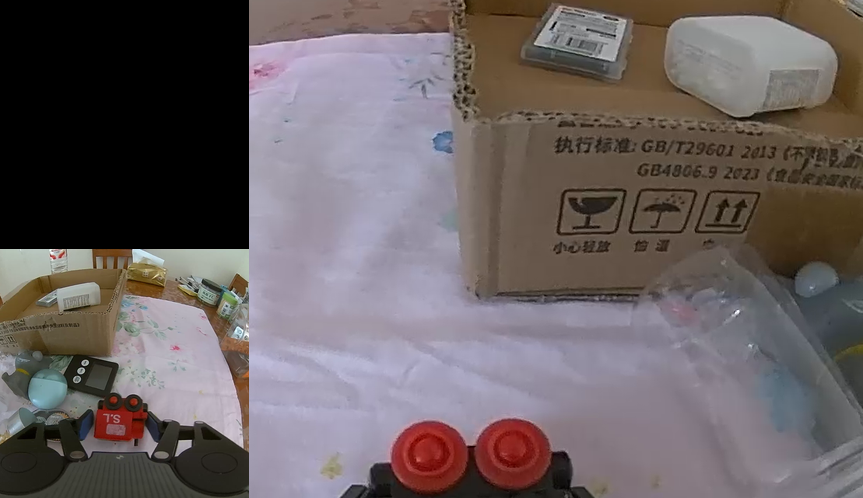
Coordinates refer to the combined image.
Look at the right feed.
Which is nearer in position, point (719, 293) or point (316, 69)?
point (719, 293)

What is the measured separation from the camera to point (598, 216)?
18.3 cm

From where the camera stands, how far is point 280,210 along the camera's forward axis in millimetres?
227

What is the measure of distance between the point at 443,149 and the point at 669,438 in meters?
0.17

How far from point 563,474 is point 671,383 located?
0.07 metres

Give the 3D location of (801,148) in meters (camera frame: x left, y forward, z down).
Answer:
(-0.080, 0.175, -0.035)

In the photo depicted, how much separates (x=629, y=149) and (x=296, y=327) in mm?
125

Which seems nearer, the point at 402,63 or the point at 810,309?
the point at 810,309

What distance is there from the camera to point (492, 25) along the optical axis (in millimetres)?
354

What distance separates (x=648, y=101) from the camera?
29.5 cm

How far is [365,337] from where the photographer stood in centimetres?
18.7

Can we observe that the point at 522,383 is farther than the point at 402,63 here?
No

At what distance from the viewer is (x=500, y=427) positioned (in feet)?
0.43

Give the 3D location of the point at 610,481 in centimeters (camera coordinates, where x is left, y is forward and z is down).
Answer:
(-1.8, 16.4, 6.9)

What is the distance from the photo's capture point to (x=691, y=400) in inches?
7.39

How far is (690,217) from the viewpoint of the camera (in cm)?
19.0

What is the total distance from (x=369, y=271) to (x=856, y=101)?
12.14 inches
